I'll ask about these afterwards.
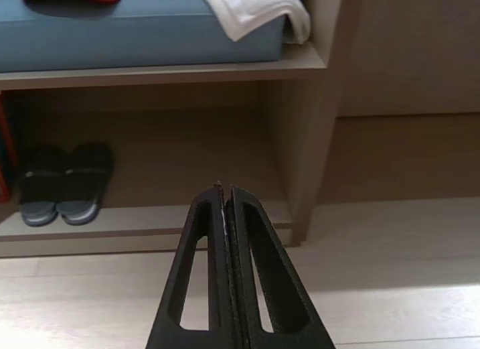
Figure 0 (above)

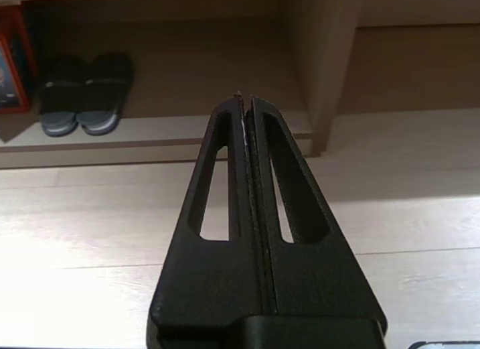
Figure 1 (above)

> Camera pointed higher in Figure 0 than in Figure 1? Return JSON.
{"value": "yes"}
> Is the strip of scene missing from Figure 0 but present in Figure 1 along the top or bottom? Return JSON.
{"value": "bottom"}
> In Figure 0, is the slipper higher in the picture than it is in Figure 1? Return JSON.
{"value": "no"}
